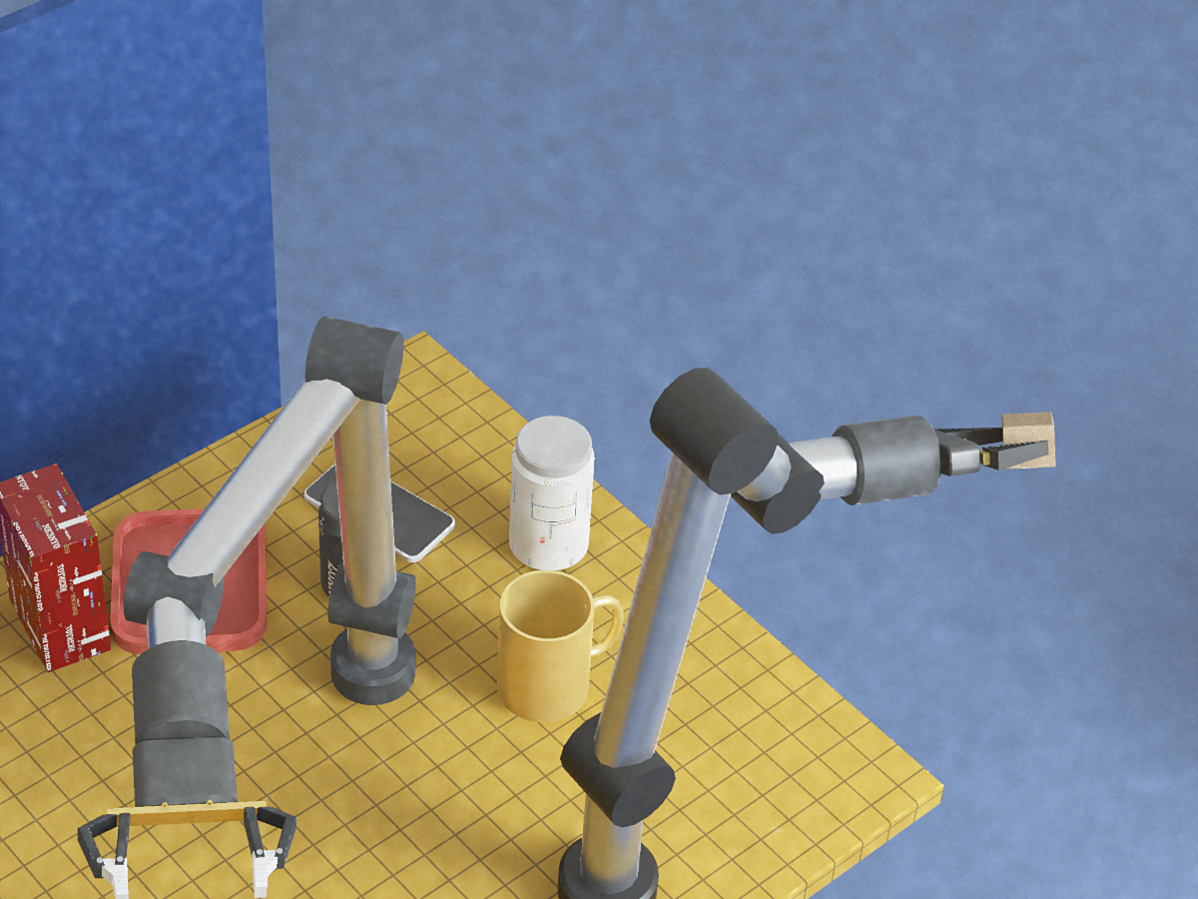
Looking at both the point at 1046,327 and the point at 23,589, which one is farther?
the point at 1046,327

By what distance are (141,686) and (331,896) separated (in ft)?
1.072

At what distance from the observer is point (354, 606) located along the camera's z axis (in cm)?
246.2

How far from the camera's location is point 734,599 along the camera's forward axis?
3.482 metres

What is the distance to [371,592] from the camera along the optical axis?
2443 mm

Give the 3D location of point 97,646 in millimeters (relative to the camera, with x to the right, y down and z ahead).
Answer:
(-462, 182, 2557)

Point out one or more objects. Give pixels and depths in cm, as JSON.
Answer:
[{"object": "jar", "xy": [551, 492], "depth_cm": 258.0}, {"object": "mug", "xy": [549, 644], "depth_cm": 245.7}]

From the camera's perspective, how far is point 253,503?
2221mm

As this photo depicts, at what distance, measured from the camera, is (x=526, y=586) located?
2.517 meters

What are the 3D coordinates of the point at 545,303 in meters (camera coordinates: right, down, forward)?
(-0.074, -0.203, 3.849)

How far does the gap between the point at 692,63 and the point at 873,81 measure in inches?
10.90

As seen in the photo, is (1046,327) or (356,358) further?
(1046,327)

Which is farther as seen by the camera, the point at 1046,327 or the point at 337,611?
the point at 1046,327

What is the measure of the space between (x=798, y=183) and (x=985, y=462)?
5.899ft

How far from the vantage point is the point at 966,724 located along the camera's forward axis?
11.023ft

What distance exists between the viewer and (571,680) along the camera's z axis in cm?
250.5

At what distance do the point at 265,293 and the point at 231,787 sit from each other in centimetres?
110.9

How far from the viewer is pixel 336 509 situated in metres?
2.545
